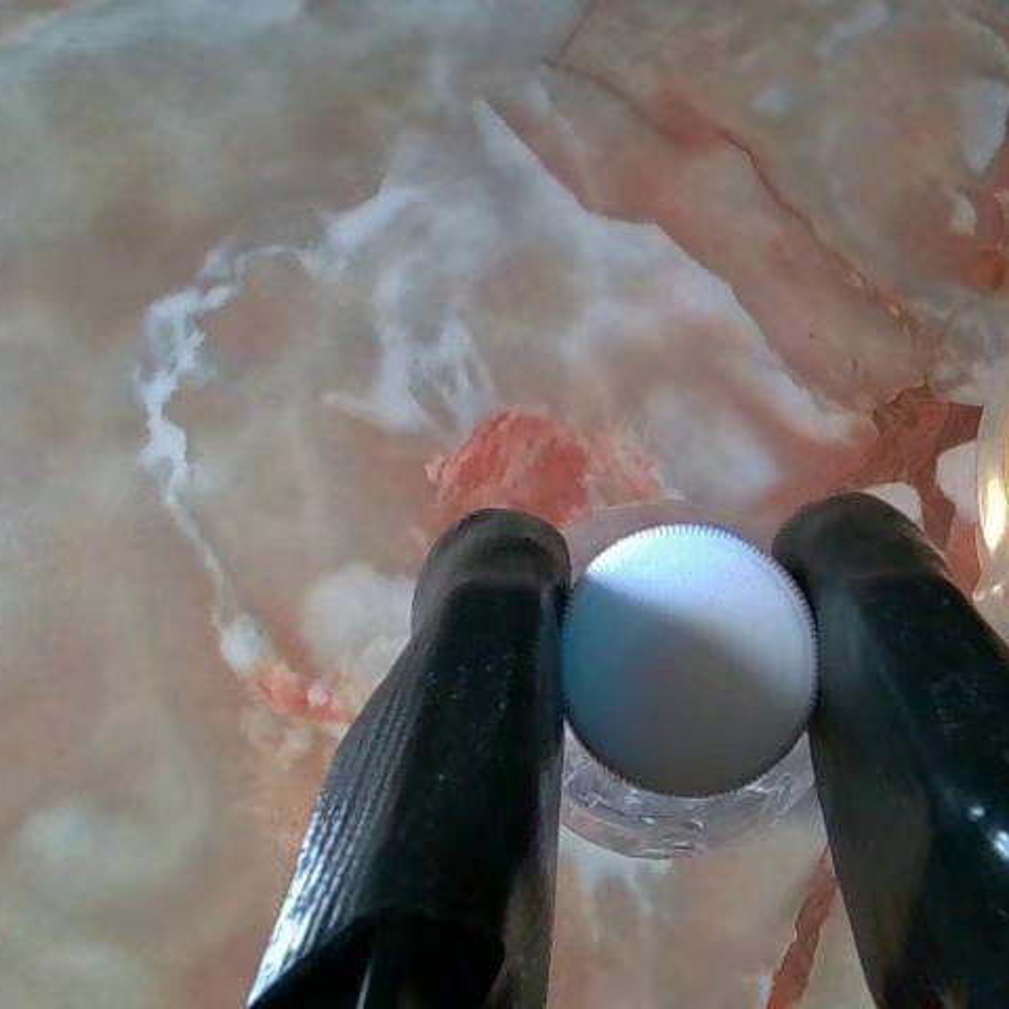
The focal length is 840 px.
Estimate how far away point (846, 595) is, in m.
0.08
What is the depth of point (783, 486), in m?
0.23
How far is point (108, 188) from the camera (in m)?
0.25
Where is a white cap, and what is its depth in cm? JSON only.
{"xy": [688, 652], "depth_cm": 8.4}
